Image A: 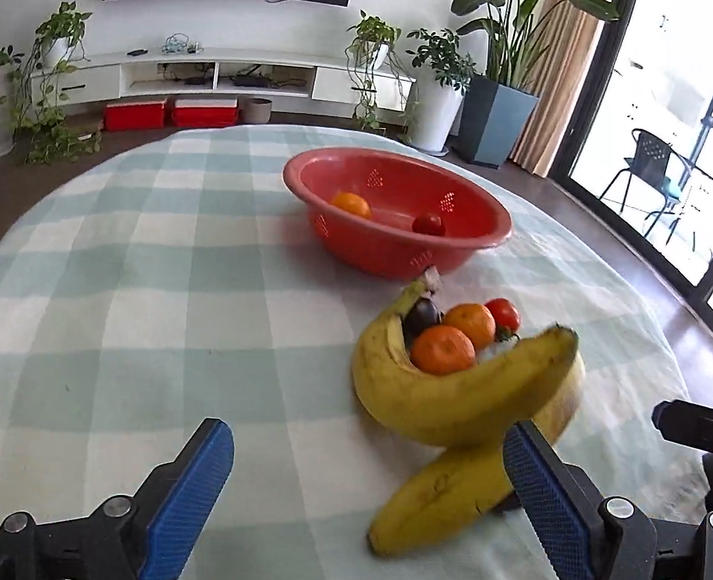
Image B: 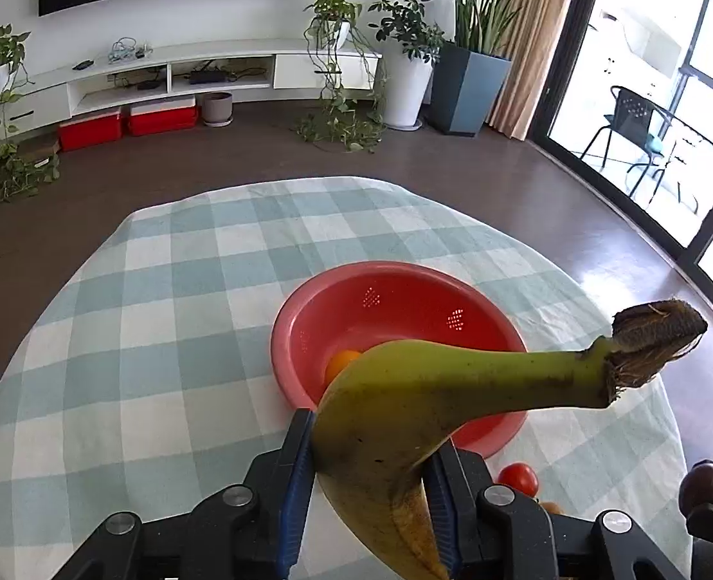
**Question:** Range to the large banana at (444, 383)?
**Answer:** around 8.3 centimeters

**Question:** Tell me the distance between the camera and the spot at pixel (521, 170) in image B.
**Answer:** around 203.4 centimeters

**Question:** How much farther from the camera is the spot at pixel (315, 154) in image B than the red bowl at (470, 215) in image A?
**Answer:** 133.7 centimeters

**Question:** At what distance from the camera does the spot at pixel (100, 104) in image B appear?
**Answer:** around 143.4 centimeters

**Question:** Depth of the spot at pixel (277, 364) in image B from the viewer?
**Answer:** around 26.1 centimeters

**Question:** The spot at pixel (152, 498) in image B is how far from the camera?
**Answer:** around 22.4 centimeters

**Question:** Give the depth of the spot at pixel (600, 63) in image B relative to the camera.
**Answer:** around 211.6 centimeters

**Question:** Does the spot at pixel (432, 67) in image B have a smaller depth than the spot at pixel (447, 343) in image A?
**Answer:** no

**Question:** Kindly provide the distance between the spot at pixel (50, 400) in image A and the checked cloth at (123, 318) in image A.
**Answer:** around 7.4 centimeters

